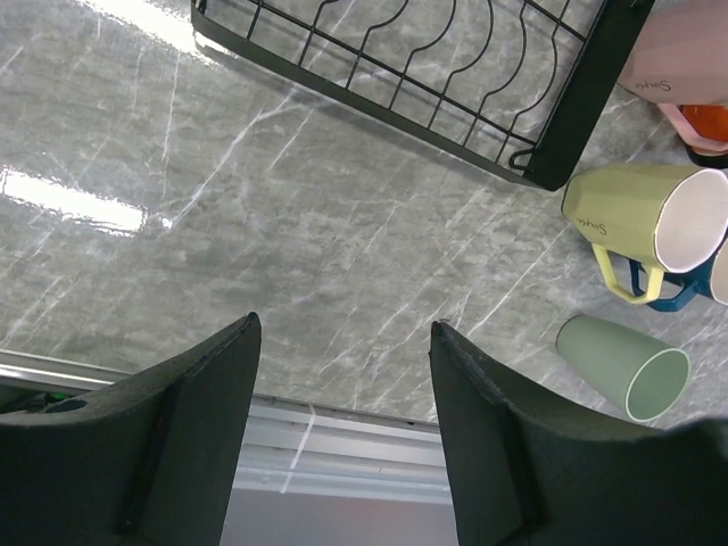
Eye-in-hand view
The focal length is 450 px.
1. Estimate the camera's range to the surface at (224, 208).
Approx. 33.3 cm.
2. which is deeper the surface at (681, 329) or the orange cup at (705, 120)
The surface at (681, 329).
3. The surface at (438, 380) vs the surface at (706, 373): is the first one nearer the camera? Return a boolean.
True
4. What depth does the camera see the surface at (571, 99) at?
Approx. 36.5 cm.
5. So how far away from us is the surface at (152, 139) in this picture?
Approx. 30.3 cm.
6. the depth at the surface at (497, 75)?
Approx. 36.8 cm.
